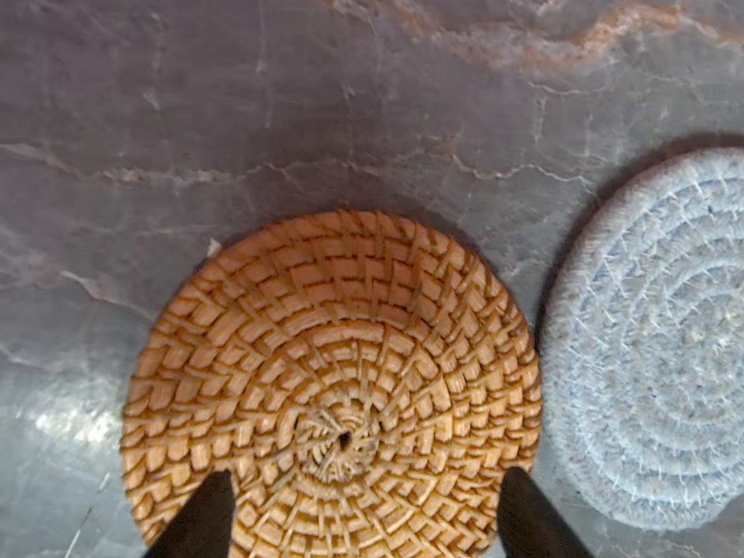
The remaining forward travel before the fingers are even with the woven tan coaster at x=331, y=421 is 27 mm.
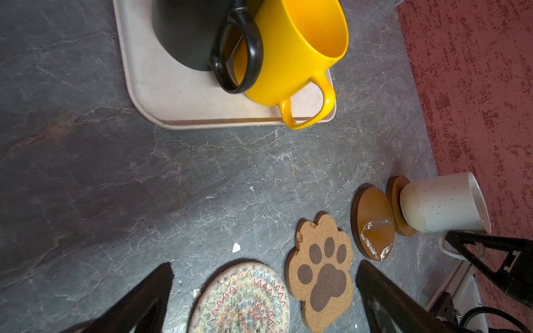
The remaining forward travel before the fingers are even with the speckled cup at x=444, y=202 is 168 mm.
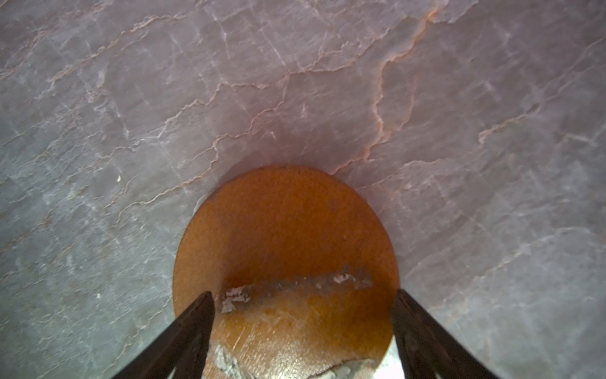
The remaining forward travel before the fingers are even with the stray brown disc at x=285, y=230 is 22 mm.
